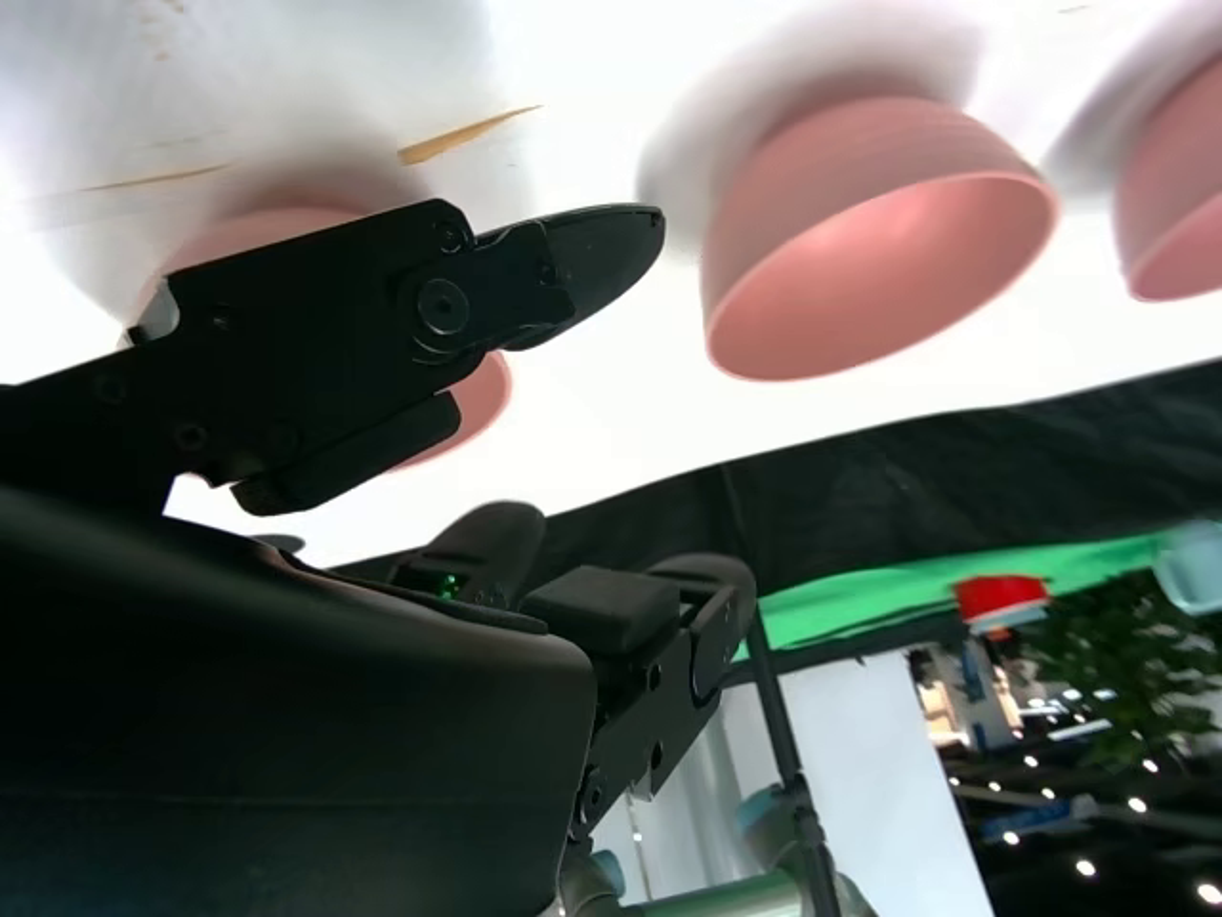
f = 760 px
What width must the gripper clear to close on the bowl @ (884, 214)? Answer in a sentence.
The true width of the bowl @ (884, 214) is 109 mm.
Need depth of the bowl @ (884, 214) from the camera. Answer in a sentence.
The camera sees the bowl @ (884, 214) at a depth of 310 mm.
